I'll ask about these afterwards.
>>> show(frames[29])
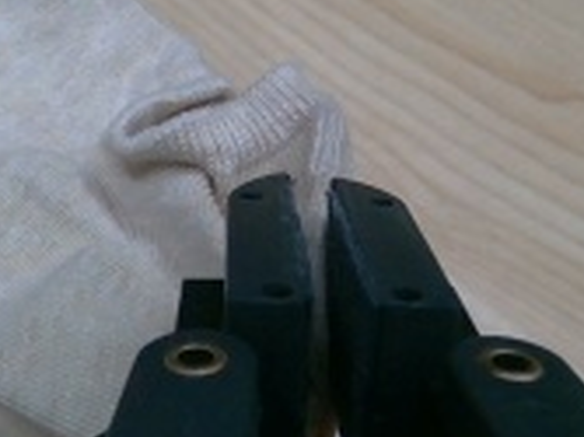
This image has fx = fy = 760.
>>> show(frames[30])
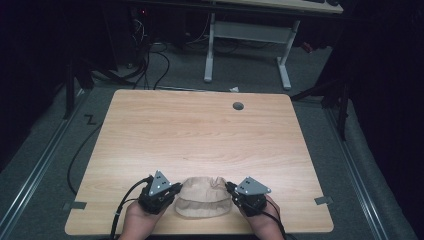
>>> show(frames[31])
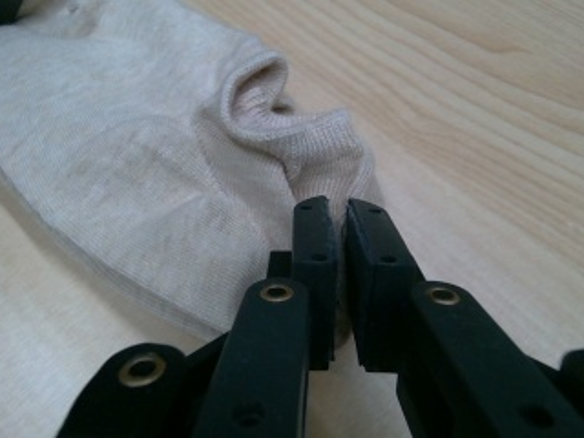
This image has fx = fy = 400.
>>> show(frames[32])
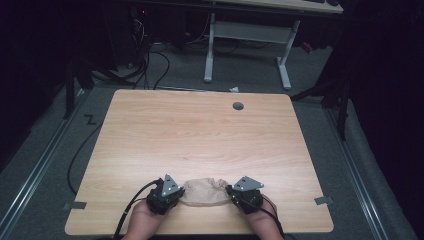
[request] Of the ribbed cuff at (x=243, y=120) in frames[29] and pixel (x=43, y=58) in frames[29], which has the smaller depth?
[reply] ribbed cuff at (x=243, y=120) in frames[29]
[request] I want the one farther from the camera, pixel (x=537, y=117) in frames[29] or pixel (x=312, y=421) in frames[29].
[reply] pixel (x=537, y=117) in frames[29]
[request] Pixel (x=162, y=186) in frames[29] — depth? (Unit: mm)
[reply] 123
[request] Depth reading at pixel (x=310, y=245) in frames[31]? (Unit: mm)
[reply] 80
